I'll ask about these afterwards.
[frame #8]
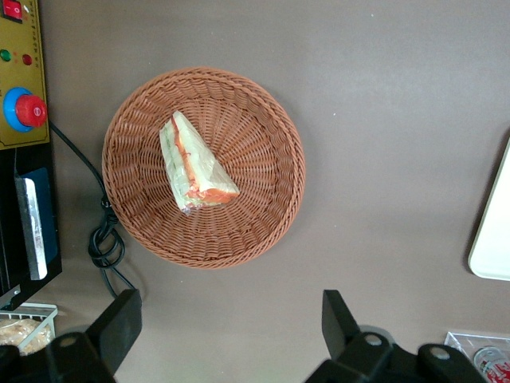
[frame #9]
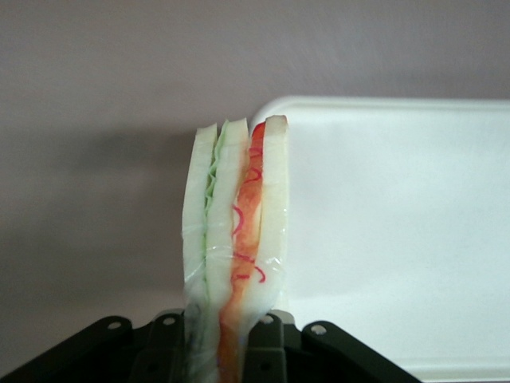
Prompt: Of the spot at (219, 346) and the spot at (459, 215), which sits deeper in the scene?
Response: The spot at (459, 215).

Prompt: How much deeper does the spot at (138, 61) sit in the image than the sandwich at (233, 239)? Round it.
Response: 9 cm.

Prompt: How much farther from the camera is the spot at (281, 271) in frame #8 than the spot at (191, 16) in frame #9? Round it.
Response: 33 cm.

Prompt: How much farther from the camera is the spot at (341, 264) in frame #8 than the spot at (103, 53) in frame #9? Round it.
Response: 32 cm.

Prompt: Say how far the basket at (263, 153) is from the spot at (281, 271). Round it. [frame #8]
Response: 21 cm.

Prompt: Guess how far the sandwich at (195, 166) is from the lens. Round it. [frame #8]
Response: 39 cm.

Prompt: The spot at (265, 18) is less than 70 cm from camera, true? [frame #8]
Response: Yes.

